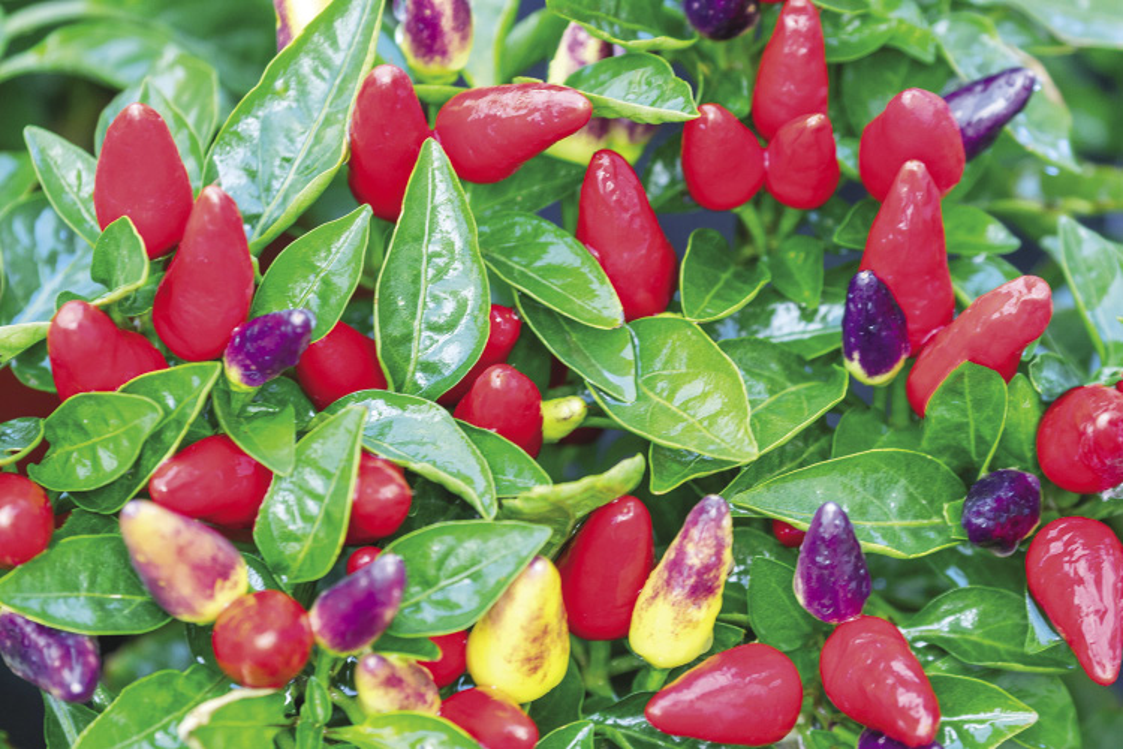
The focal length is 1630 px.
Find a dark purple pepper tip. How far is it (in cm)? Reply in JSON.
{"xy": [831, 568], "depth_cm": 27.0}
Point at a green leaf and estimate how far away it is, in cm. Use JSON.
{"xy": [431, 286], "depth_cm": 28.2}
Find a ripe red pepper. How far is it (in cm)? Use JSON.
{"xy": [912, 253], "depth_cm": 28.9}
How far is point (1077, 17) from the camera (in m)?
0.376
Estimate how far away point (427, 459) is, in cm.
26.8
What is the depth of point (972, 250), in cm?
32.3
